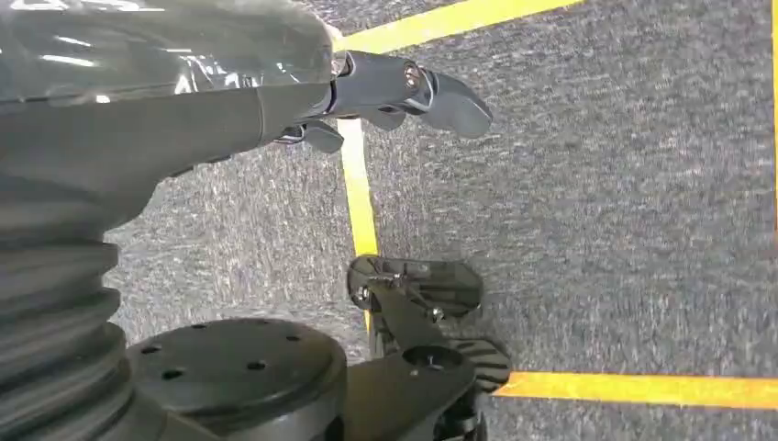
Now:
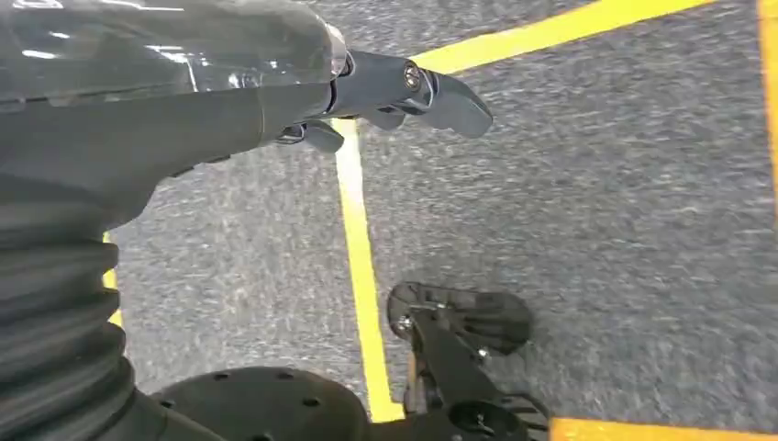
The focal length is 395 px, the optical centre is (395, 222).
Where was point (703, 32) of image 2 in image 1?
out of view
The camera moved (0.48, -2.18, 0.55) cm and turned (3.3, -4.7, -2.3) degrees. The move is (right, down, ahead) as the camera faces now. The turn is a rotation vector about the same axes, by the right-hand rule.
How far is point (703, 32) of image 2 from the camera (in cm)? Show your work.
Same point in image 1: out of view, so can't triangulate
Estimated depth ~ 14.3 cm
